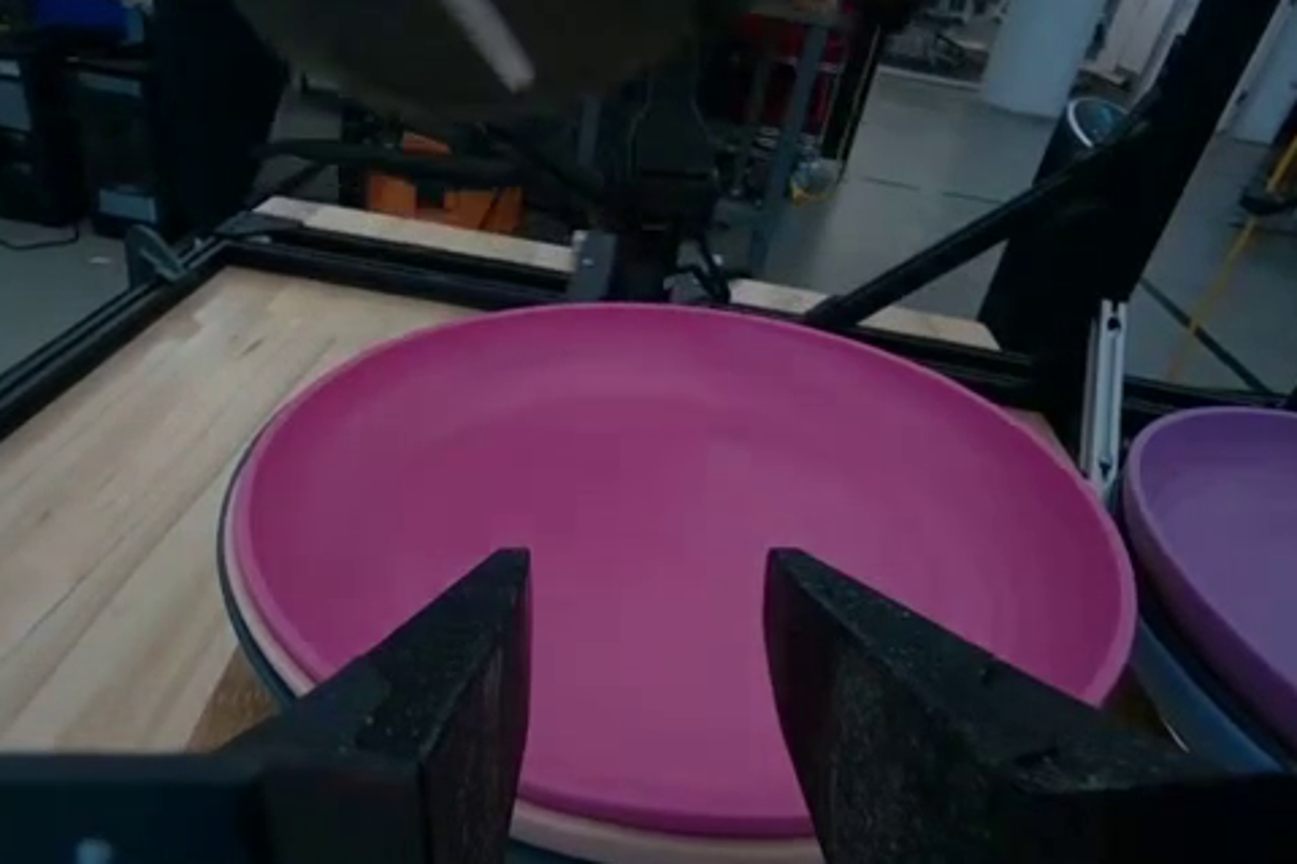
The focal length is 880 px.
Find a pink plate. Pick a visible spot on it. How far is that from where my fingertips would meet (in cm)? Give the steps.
Where the fingertips would meet: pixel (663, 598), depth ≈ 11.0 cm
Pink plate: pixel (645, 440), depth ≈ 26.4 cm
Ahead = object depth - fingertip depth = 26.4 - 11.0 = 15.4 cm
Right of the fingertips ≈ 0.9 cm
Down from the fingertips ≈ -2.1 cm
Distance = √(ahead² + right² + down²) = √(15.4² + 0.9² + (-2.1)²) = 15.6 cm
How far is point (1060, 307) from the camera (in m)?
0.755
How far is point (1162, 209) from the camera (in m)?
0.677
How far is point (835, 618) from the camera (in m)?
0.084
